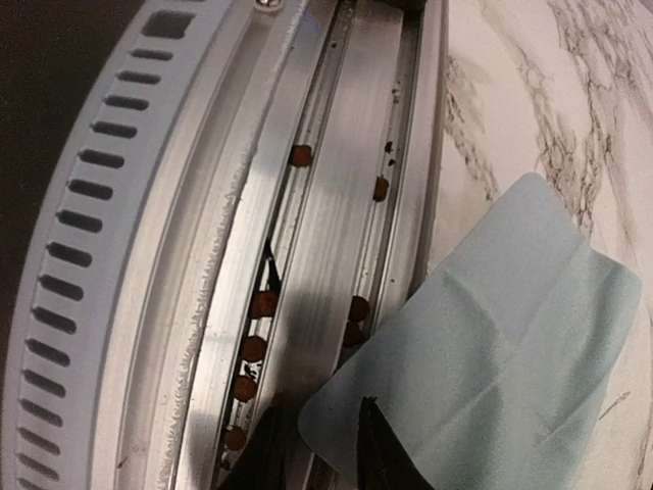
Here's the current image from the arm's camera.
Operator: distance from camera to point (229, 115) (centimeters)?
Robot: 10.7 centimeters
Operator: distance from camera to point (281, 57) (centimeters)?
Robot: 11.4 centimeters
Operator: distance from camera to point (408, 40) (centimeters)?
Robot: 12.8 centimeters
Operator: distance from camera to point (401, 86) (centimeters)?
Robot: 12.2 centimeters
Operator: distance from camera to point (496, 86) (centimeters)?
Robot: 12.9 centimeters
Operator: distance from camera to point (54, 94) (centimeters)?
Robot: 9.7 centimeters
